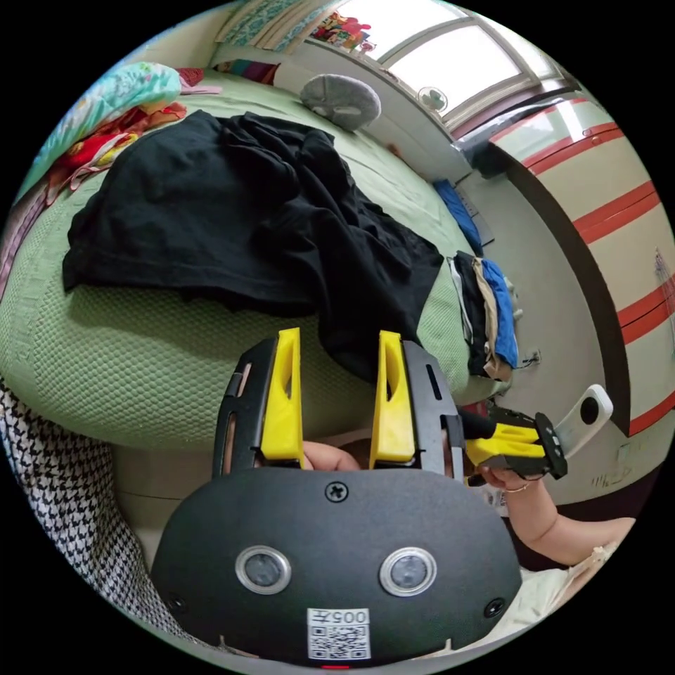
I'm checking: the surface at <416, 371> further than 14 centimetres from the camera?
No.
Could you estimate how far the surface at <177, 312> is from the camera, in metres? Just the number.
0.131
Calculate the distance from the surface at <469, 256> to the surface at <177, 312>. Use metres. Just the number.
0.664
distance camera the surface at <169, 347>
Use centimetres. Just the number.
12.3
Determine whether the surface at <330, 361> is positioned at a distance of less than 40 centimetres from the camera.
Yes.
